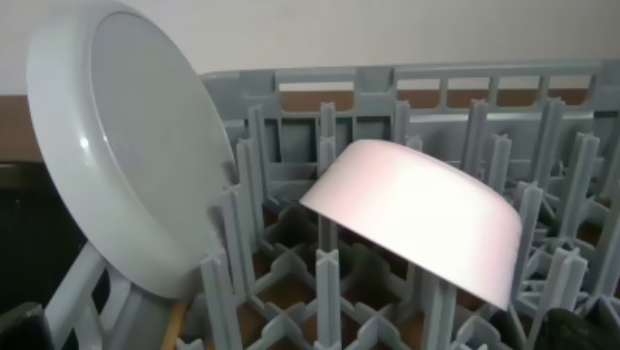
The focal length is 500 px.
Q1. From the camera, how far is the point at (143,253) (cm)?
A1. 25cm

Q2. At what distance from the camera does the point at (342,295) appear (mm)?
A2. 315mm

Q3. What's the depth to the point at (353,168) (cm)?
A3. 26cm

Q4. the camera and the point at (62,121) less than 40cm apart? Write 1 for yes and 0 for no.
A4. 1

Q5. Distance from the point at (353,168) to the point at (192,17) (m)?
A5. 0.41m

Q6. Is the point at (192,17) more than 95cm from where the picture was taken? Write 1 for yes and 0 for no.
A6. 0

